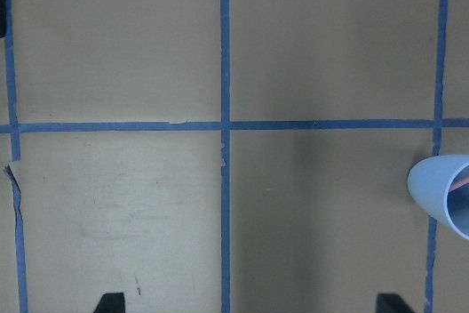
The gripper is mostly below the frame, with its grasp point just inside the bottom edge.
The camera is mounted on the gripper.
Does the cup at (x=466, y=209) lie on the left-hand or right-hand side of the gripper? right
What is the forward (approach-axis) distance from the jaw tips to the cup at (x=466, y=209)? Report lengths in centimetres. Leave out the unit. 28.4
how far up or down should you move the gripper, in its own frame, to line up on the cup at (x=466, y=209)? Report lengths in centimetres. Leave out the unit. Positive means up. -3.2
